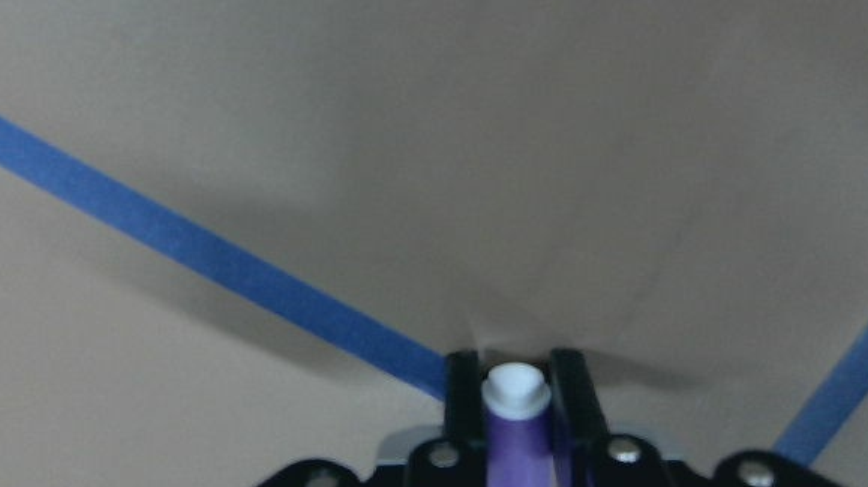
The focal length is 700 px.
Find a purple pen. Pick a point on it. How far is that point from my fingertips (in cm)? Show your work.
Where the fingertips would meet: pixel (513, 395), depth ≈ 16.0 cm
Purple pen: pixel (517, 394), depth ≈ 13.7 cm
Ahead = object depth - fingertip depth = 13.7 - 16.0 = -2.3 cm
Right of the fingertips ≈ -0.1 cm
Down from the fingertips ≈ -0.8 cm
Distance = sqrt(ahead^2 + right^2 + down^2) = sqrt((-2.3)^2 + (-0.1)^2 + (-0.8)^2) = 2.4 cm
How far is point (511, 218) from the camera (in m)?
0.146
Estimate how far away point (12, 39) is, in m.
0.143
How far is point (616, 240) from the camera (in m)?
0.146
